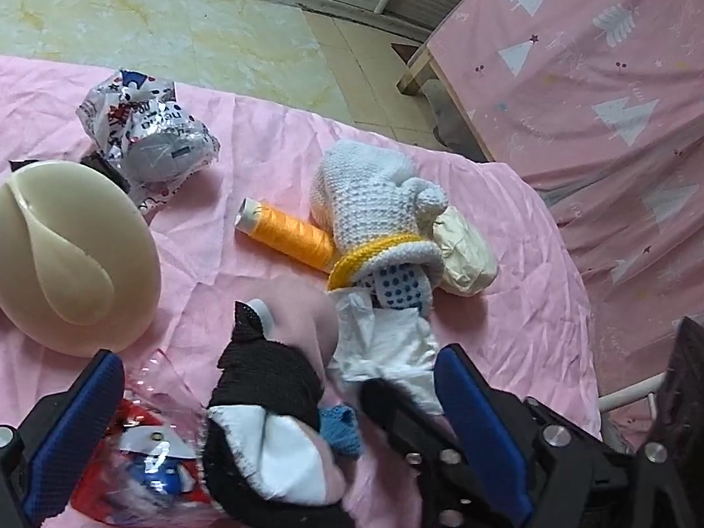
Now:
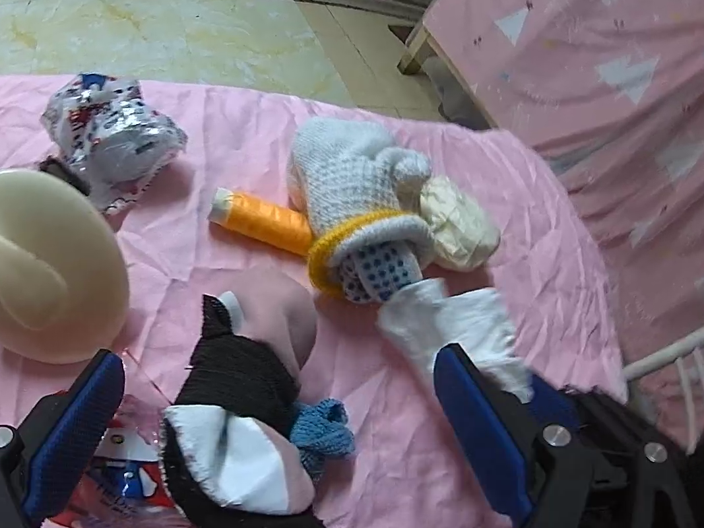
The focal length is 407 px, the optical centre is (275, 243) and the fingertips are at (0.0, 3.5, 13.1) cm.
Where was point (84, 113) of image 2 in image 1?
[121, 110]
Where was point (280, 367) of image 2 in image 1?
[311, 371]
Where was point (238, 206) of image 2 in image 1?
[266, 218]
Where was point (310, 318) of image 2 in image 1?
[333, 328]
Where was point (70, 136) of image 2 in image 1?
[106, 132]
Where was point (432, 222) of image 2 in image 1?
[442, 249]
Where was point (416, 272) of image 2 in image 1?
[428, 294]
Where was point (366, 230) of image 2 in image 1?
[392, 250]
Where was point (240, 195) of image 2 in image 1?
[267, 207]
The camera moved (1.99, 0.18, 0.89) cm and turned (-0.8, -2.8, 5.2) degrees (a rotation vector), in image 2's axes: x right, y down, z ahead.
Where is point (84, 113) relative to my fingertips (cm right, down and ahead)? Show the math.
In image 1: (121, 110)
Lens distortion: too large to triangulate
Depth ≈ 16.1 cm
Right of the camera ≈ -8.6 cm
Down from the camera ≈ -5.8 cm
From the fingertips = (right, down, depth) - fingertips = (-8.6, -5.8, 16.1) - (0.0, 3.5, 13.1) = (-8.6, -9.3, 3.0) cm
Would closing now pinch that exact spot? no
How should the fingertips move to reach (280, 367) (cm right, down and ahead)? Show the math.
In image 1: (311, 371)
Lens distortion: small
Without the rotation = (311, 371) rotated by (0.8, 2.8, -5.2) degrees = (342, 361)
Disparity in x = 342 - 280 = 62 px
Pixels from centre = 342 - 275 = 67 px
Depth = (focal length · move right - pixels from centre · move ahead) / disparity = (407 · 1.99 - 67 · 0.89) / 62 = (809.93 - 59.63) / 62 = 750.3 / 62 = 12.1 cm
Right of the camera = (x - centre x) · depth / focal length = (280 - 275) · 12.1 / 407 = 0.1 cm
Down from the camera = (y - centre y) · depth / focal length = (367 - 243) · 12.1 / 407 = 3.7 cm
From the fingertips = (right, down, depth) - fingertips = (0.1, 3.7, 12.1) - (0.0, 3.5, 13.1) = (0.1, 0.2, -1.0) cm
Would closing now pinch that exact spot? yes
